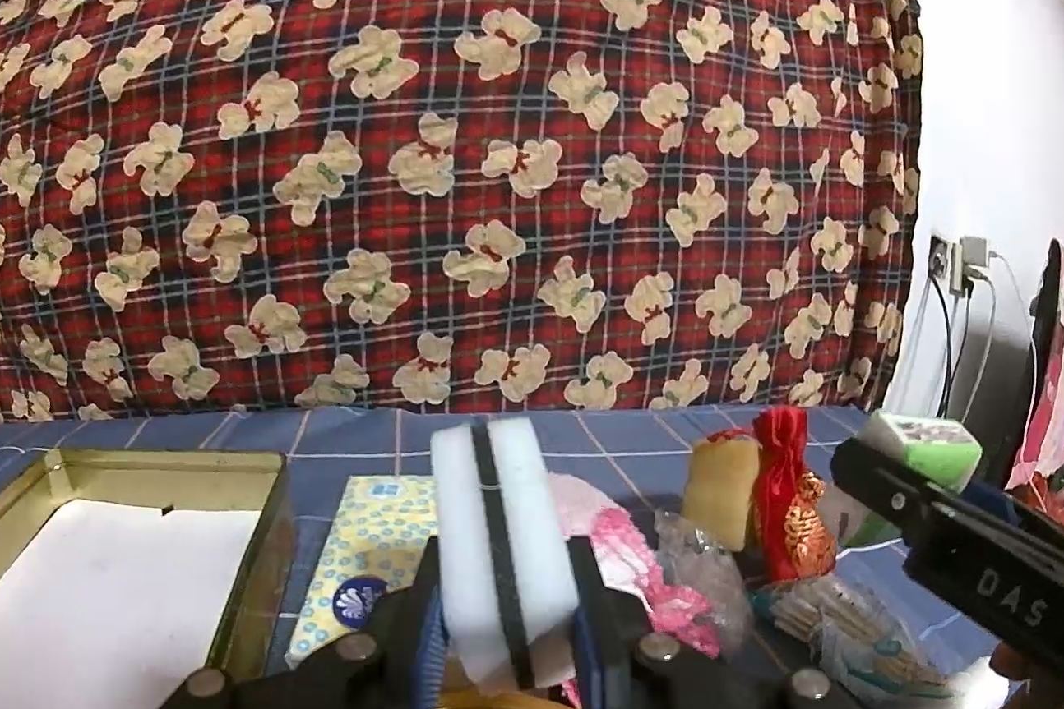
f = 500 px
1. Would pushing the red pouch at pixel (x=790, y=504) away from the sponge at pixel (x=502, y=545) send it rightward in this image?
yes
2. Would moving the yellow tissue pack at pixel (x=367, y=562) rightward in the camera view bring it horizontally closer to the yellow pouch at pixel (x=724, y=492)?
yes
3. If the two objects were slid sideways until they lined up along the camera's line of sight, which would be blocked from view, the red pouch at pixel (x=790, y=504) or the sponge at pixel (x=502, y=545)?
the red pouch
4. If you counted objects on each side of the photo's vertical midline, which side's count, left or right, would leave out the yellow pouch at pixel (x=724, y=492)?
left
5. Sweeping the sponge at pixel (x=502, y=545) closer to the red pouch at pixel (x=790, y=504): fingers go on which side of the sponge at pixel (x=502, y=545), left or right, in the camera view?
left
6. If a flash went off at the camera, which object would its light reach last, the sponge at pixel (x=502, y=545) or the red pouch at pixel (x=790, y=504)?
the red pouch
